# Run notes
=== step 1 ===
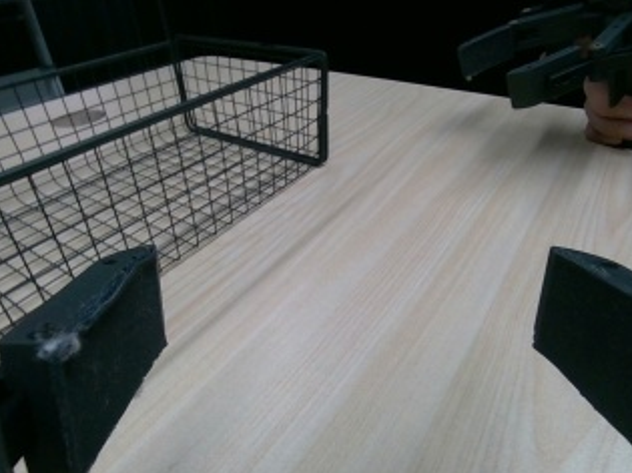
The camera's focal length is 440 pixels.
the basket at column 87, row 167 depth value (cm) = 33.2
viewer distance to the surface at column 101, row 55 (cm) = 225.9
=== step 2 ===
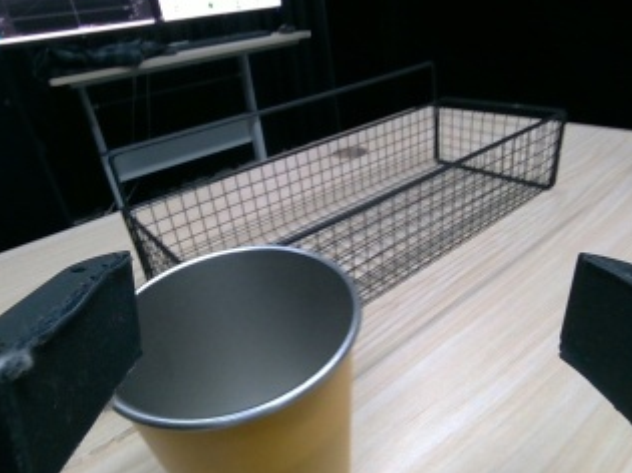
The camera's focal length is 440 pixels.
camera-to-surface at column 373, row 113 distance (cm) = 181.8
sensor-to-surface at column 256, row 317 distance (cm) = 19.0
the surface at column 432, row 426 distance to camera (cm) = 22.3
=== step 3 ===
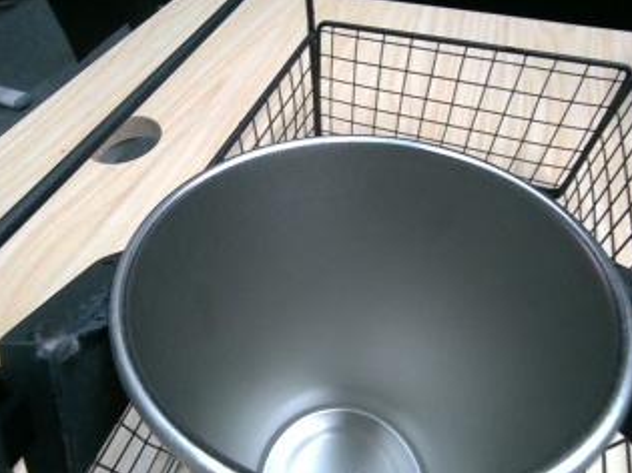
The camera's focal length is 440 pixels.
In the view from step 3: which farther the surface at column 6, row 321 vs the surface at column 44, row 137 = surface at column 44, row 137
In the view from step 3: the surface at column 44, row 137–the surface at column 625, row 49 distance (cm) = 44.0
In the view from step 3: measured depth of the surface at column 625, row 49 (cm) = 34.3
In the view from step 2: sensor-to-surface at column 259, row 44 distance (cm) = 173.4
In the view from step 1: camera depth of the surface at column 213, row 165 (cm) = 32.2
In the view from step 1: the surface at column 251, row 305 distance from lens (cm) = 20.3
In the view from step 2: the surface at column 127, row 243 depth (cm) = 45.8
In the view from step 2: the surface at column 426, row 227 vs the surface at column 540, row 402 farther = surface at column 426, row 227
